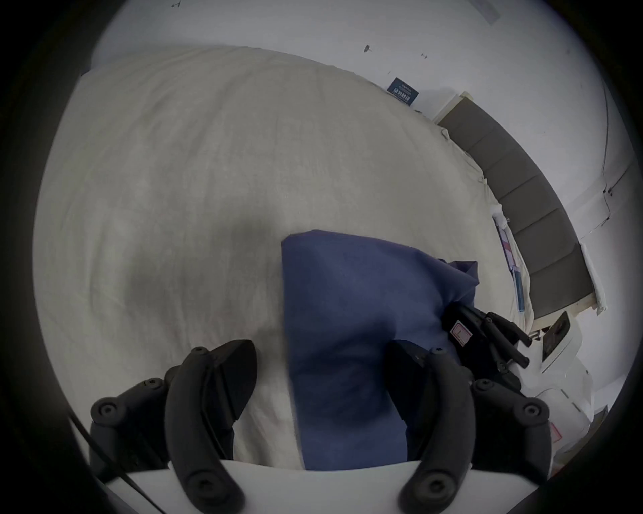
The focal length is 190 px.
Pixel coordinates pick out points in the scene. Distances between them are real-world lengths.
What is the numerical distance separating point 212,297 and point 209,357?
0.040 m

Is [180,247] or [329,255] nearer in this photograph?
[180,247]

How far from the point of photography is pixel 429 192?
0.895 ft

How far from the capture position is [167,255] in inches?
3.60

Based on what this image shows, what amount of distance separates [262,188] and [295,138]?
3.48 inches

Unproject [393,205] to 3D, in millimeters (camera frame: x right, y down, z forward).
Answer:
(84, -61, 207)

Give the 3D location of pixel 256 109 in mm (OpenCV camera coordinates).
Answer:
(-79, -180, 176)

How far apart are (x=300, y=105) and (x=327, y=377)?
0.322 metres

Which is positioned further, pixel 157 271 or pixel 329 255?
pixel 329 255

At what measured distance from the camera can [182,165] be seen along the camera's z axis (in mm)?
114

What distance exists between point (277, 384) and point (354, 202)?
16.5cm

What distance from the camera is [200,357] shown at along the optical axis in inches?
2.45

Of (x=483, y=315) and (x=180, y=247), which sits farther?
(x=483, y=315)

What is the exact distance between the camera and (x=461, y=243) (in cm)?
26.2

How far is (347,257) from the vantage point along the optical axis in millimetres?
146

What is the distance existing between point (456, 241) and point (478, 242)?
0.407 ft

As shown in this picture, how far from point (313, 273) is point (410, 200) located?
0.184m

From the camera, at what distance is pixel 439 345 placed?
0.145m

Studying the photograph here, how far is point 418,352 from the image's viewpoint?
0.088m

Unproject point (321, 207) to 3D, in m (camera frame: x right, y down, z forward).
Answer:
(-0.001, -0.042, 0.157)

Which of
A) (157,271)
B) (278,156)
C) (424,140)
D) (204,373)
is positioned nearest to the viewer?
(204,373)

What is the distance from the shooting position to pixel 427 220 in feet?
0.761

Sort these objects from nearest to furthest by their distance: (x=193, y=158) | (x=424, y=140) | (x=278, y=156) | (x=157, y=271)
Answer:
1. (x=157, y=271)
2. (x=193, y=158)
3. (x=278, y=156)
4. (x=424, y=140)
